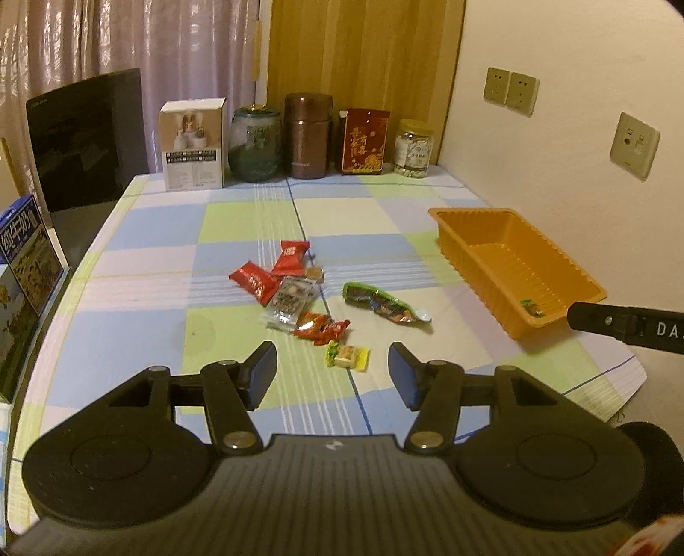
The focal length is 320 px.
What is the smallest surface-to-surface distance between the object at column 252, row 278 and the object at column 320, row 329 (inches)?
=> 2.0 inches
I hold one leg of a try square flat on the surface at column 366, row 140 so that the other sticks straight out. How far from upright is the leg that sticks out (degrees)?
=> 90 deg
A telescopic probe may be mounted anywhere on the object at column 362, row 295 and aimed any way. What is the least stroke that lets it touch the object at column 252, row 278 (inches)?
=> 3.2 inches
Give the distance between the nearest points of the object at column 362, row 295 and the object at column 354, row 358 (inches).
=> 2.1 inches
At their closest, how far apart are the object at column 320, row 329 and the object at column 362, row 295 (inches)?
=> 1.1 inches
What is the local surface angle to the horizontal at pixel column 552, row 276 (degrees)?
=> 77 deg
